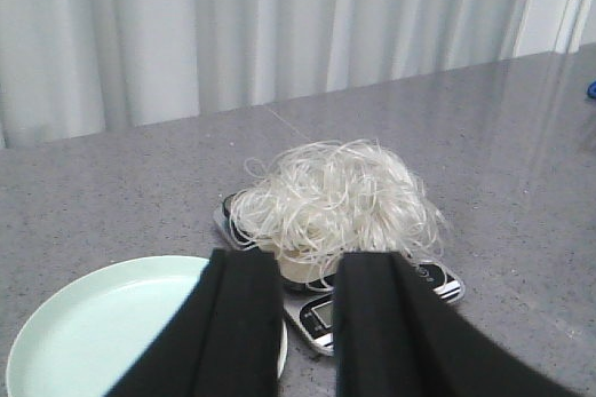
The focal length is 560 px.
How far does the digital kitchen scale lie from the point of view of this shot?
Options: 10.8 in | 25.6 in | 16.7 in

16.7 in

